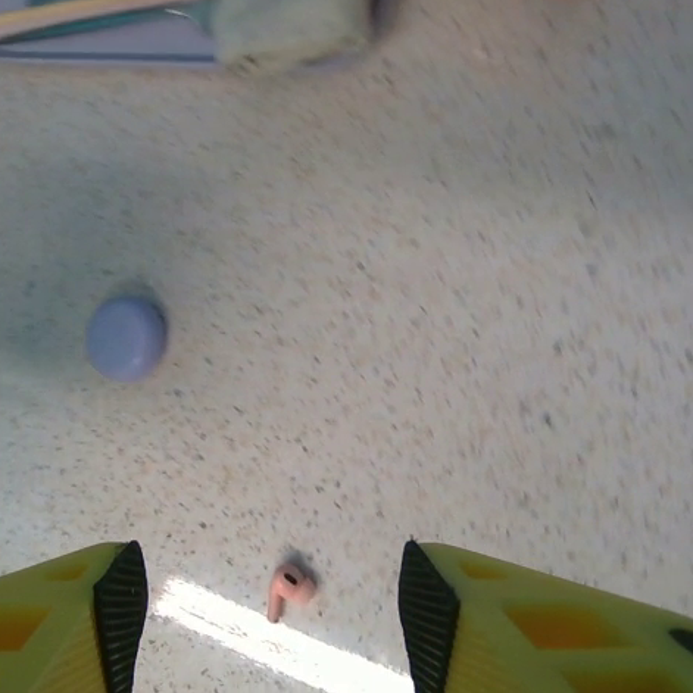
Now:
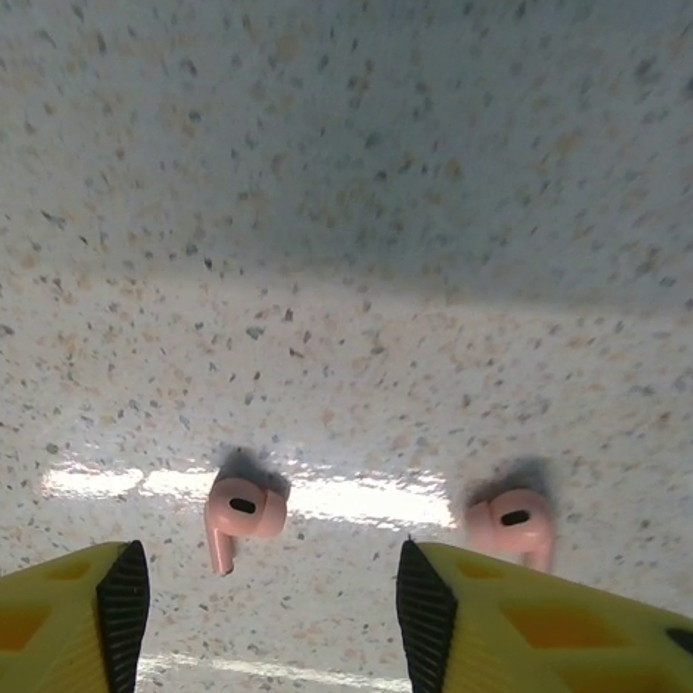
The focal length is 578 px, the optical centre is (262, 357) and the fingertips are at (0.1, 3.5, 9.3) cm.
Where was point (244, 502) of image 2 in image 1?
[291, 577]
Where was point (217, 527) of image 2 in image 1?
[274, 590]
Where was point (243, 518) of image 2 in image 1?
[290, 586]
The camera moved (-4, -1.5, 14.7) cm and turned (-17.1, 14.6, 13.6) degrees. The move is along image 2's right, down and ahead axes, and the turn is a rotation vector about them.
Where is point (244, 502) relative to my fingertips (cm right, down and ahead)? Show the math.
Same point in image 1: (291, 577)
Lens distortion: small
Corrected for the turn = (291, 577) rotated by (17.1, -14.6, -13.6) degrees = (174, 402)
Shift in y = 402 - 502 = -100 px
Pixels from centre = 402 - 357 = 45 px
Depth = (focal length × move down - pixels from centre × move ahead) / shift = (578 × (-1.5) - 45 × 14.7) / (-100) = (-867 - 661.5) / (-100) = -1528.5 / (-100) = 15.3 cm
Right of the camera = (x - centre x) × depth / focal length = (244 - 262) × 15.3 / 578 = -0.5 cm
Down from the camera = (y - centre y) × depth / focal length = (502 - 357) × 15.3 / 578 = 3.8 cm
From the fingertips = (right, down, depth) - fingertips = (-0.5, 3.8, 15.3) - (0.1, 3.5, 9.3) = (-0.6, 0.3, 6.0) cm
Would the fingertips close on that exact spot? no
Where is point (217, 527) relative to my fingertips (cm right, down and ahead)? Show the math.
Same point in image 1: (274, 590)
Lens distortion: small
Corrected for the turn = (274, 590) rotated by (17.1, -14.6, -13.6) degrees = (161, 417)
Shift in y = 417 - 527 = -110 px
Pixels from centre = 417 - 357 = 60 px
Depth = (focal length × move down - pixels from centre × move ahead) / shift = (578 × (-1.5) - 60 × 14.7) / (-110) = (-867 - 882) / (-110) = -1749 / (-110) = 15.9 cm
Right of the camera = (x - centre x) × depth / focal length = (217 - 262) × 15.9 / 578 = -1.2 cm
Down from the camera = (y - centre y) × depth / focal length = (527 - 357) × 15.9 / 578 = 4.7 cm
From the fingertips = (right, down, depth) - fingertips = (-1.2, 4.7, 15.9) - (0.1, 3.5, 9.3) = (-1.3, 1.2, 6.6) cm
Would the fingertips close on that exact spot? no
